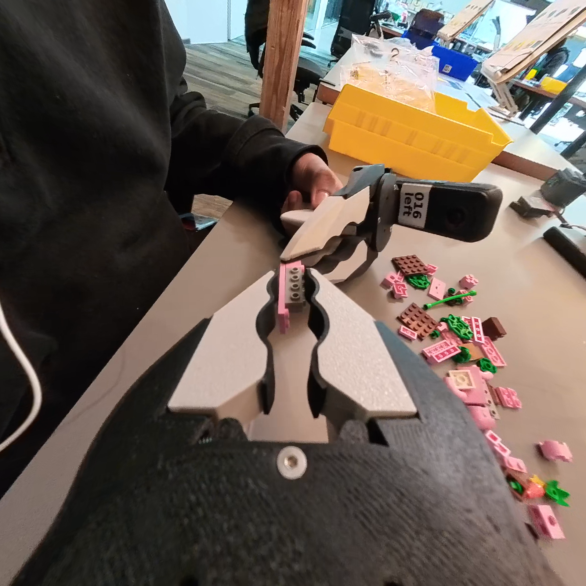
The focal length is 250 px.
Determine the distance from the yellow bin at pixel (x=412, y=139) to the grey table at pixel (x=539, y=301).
31.1 centimetres.
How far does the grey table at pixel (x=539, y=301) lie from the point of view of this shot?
31.9 centimetres.
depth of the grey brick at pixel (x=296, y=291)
13.9 centimetres.
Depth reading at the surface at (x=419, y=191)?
22.5 centimetres.
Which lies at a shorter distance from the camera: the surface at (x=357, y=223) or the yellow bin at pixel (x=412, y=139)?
The surface at (x=357, y=223).
